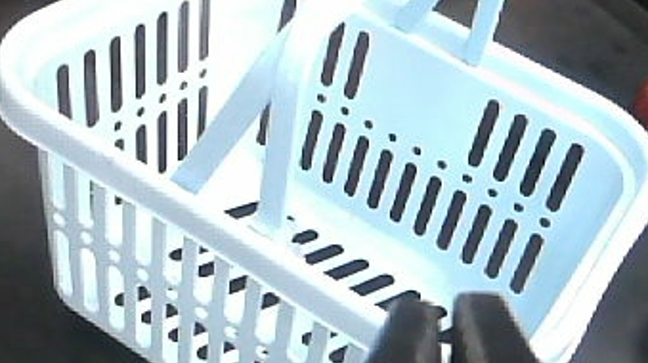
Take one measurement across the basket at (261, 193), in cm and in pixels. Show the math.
Real size ≈ 26.3 cm
Edge pixels: (52, 264), (579, 86)
Apparent size = √((579 - 52)² + (264 - 86)²) = 556 px
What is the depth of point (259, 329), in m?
0.40
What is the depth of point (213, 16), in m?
0.50
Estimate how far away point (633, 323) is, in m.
0.56
